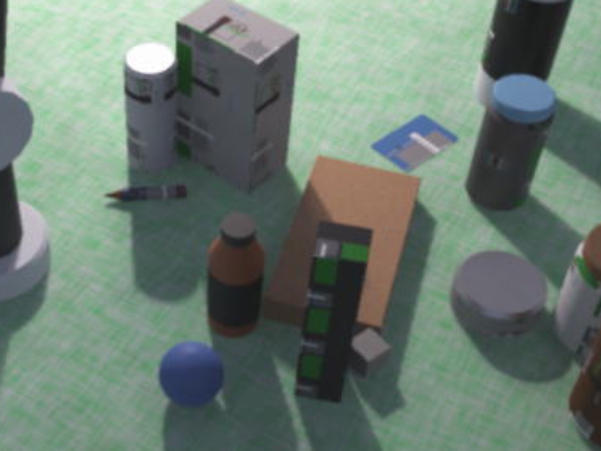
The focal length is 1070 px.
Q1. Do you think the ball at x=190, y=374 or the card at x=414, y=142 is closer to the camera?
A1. The ball

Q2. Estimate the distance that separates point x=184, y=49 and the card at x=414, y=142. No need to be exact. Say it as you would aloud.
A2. Twenty-nine centimetres

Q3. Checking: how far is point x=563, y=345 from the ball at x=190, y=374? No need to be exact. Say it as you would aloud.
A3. Thirty-five centimetres

